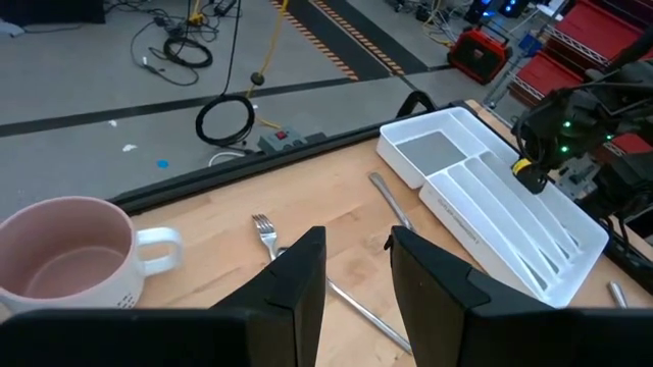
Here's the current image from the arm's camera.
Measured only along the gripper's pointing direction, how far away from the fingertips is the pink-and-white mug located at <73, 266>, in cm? About 16.6 cm along the axis.
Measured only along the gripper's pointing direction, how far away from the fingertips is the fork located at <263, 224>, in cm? About 28.8 cm along the axis.
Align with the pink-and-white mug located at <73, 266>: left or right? The answer is left.
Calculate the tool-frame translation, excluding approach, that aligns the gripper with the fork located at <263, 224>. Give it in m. Move the gripper 0.096 m left and 0.136 m down.
